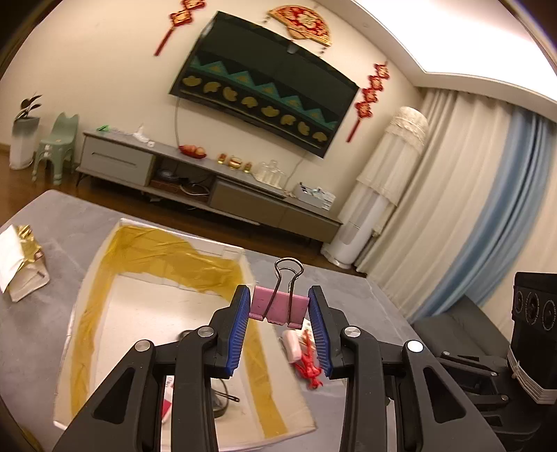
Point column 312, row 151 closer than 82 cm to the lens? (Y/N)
N
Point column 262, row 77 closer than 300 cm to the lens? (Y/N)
Y
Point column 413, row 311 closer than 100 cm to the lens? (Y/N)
N
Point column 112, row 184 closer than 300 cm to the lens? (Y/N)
Y
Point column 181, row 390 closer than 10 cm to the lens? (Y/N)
Y
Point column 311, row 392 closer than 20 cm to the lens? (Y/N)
N
